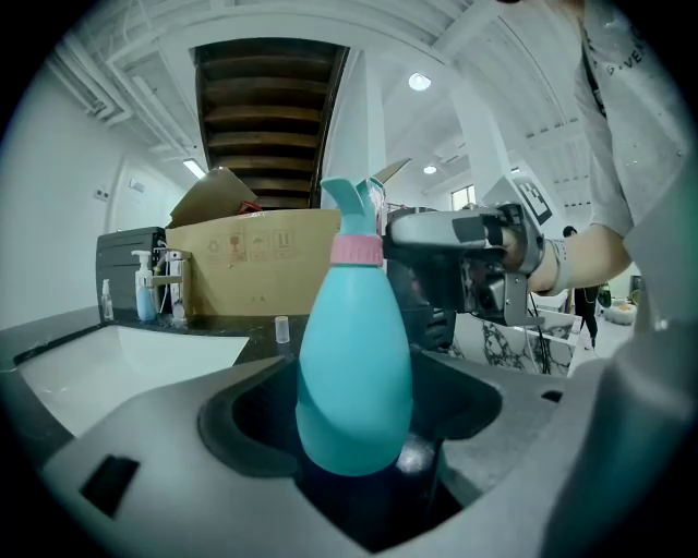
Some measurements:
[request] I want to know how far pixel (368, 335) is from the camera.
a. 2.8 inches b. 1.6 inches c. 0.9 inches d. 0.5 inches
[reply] a
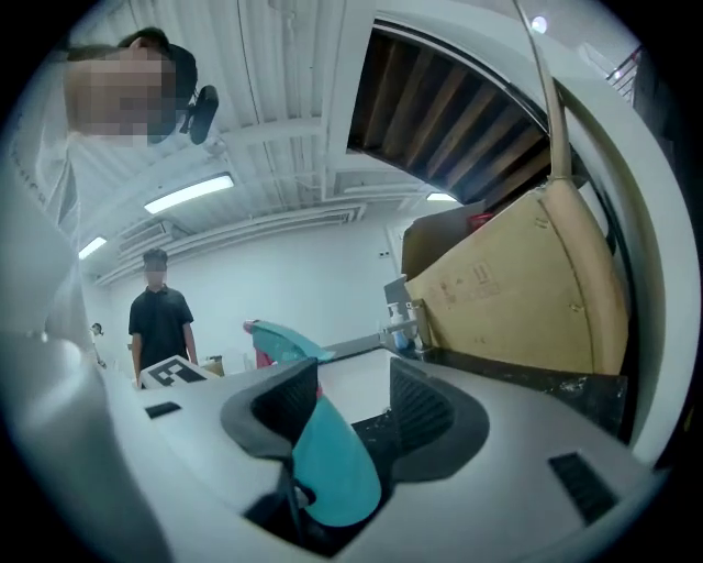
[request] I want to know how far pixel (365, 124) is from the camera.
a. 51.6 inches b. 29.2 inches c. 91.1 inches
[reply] a
